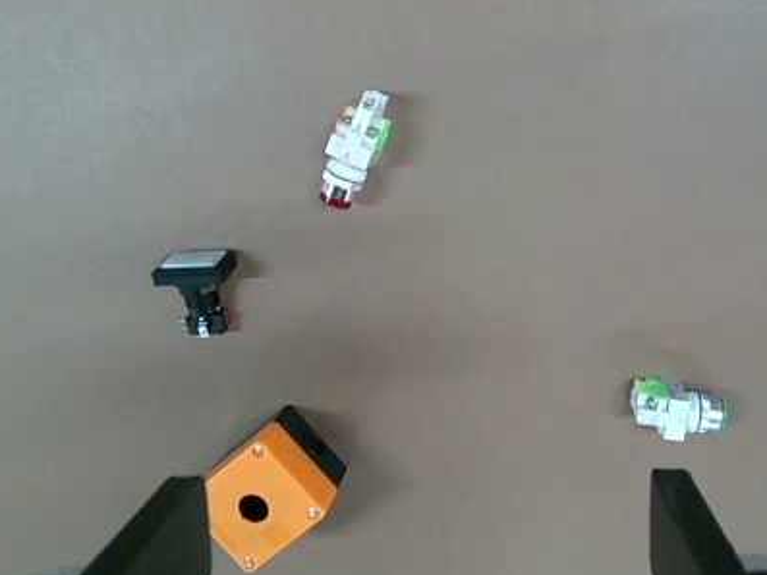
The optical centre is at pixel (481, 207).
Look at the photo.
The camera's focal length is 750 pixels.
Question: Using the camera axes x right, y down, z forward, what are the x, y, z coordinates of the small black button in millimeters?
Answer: -197, 54, 524

